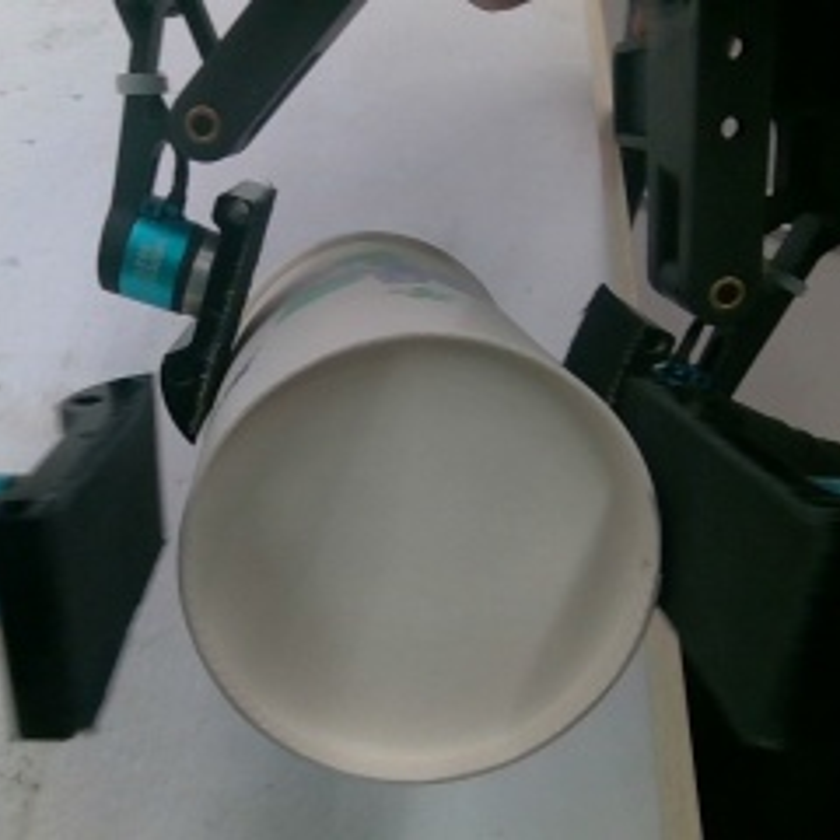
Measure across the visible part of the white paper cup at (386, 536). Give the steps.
Real size ~ 5.1 cm
Edge pixels: (227, 696), (559, 364)
Size in the image = sqrt((559 - 227)**2 + (696 - 364)**2) = 470 px
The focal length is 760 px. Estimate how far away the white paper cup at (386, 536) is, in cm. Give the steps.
Distance = focal length * real size / size in the image = 760 * 5.1 / 470 = 8.2 cm
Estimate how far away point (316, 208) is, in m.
0.26
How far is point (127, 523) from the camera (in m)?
0.09
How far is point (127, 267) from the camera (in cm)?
11.7
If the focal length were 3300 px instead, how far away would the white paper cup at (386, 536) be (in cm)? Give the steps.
Distance = focal length * real size / size in the image = 3300 * 5.1 / 470 = 35.8 cm
